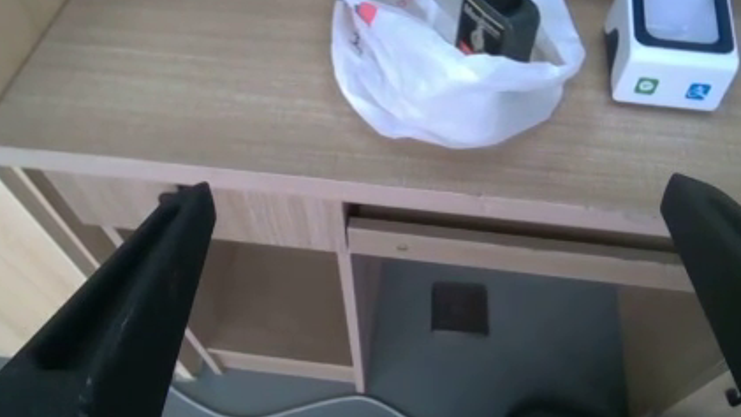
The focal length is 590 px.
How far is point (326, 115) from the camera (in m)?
0.516
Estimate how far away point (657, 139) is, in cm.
51.0
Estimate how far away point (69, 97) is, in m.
0.522
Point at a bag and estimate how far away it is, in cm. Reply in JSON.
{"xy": [446, 97], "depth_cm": 43.3}
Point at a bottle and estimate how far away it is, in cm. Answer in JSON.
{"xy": [497, 30], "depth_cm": 45.6}
